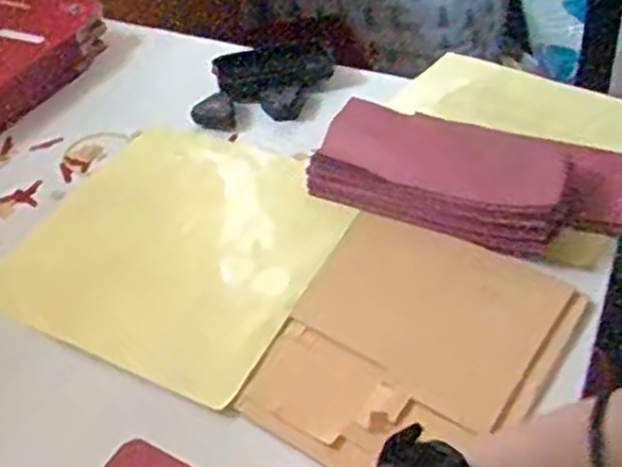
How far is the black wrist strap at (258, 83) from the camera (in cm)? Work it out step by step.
Opposite edges: (197, 103), (328, 79)
Real span ≈ 12.3 cm
Apparent span = √((328 − 197)² + (103 − 79)²) = 133 px
Focal length ≈ 780 px
Distance from the camera = focal length × real span / apparent span = 780 × 12.3 / 133 = 72.1 cm
